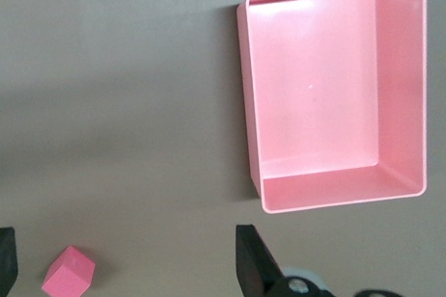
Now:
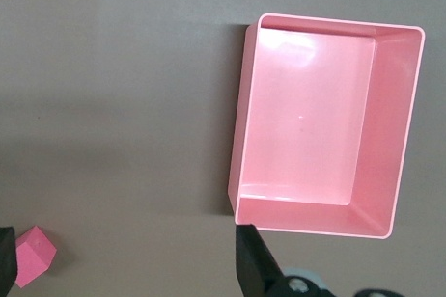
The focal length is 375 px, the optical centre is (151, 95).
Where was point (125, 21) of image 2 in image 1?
[111, 28]
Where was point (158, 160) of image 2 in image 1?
[175, 159]
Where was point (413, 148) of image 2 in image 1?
[435, 93]
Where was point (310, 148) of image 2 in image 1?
[326, 116]
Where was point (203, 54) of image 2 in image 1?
[197, 44]
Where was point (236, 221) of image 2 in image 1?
[264, 205]
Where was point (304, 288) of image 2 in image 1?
on the gripper
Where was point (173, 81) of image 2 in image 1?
[173, 78]
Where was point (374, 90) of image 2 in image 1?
[382, 43]
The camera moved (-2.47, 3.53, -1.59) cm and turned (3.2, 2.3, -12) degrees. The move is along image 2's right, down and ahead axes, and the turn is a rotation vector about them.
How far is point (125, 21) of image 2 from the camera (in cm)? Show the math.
Match in image 1: (111, 28)
Lens distortion: small
Without the rotation = (111, 28) rotated by (-3.2, -2.3, 12) degrees = (109, 41)
Parallax in y = 41 - 21 = 20 px
Pixels from centre = 41 - 95 = -54 px
Depth = (focal length * move down - pixels from centre * move ahead) / parallax = (375 * 3.53 - (-54) * (-1.59)) / 20 = (1323.75 - 85.86) / 20 = 1237.89 / 20 = 61.9 cm
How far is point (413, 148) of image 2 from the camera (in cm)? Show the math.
Match in image 1: (435, 93)
Lens distortion: small
Without the rotation = (435, 93) rotated by (-3.2, -2.3, 12) degrees = (406, 170)
Parallax in y = 170 - 148 = 22 px
Pixels from centre = 170 - 95 = 75 px
Depth = (focal length * move down - pixels from centre * move ahead) / parallax = (375 * 3.53 - 75 * (-1.59)) / 22 = (1323.75 - (-119.25)) / 22 = 1443 / 22 = 65.6 cm
